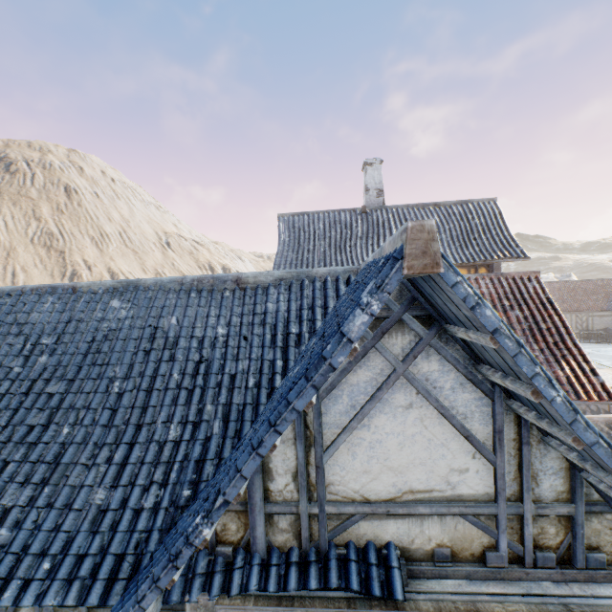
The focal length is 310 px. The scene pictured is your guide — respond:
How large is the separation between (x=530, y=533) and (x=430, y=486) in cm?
92

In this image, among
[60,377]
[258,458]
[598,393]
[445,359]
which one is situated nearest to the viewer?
[258,458]

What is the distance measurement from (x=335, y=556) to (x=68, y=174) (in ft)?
307

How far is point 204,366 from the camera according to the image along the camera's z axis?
4223mm

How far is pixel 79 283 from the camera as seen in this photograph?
5312 mm

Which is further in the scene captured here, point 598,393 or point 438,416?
point 598,393

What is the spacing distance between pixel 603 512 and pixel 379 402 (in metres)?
2.16

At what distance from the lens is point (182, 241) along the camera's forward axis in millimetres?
76312

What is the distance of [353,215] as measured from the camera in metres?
14.5

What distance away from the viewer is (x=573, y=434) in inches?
78.2

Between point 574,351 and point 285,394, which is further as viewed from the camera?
point 574,351

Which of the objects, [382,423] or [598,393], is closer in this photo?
[382,423]

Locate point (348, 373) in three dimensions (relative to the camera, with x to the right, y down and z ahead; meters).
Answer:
(0.39, 0.61, 2.77)

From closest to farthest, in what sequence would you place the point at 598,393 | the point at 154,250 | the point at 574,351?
the point at 598,393, the point at 574,351, the point at 154,250

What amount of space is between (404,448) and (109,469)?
3.32 metres

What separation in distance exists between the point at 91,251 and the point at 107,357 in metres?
65.0

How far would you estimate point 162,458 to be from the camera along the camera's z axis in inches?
141

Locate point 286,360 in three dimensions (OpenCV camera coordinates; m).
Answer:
(-0.27, 0.75, 4.19)

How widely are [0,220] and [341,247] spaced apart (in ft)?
222

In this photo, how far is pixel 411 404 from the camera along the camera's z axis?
2.78 meters

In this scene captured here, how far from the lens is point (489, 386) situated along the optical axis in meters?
2.68

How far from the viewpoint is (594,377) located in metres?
7.16

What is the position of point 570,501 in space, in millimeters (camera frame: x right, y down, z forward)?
(2336, 1727, 2703)
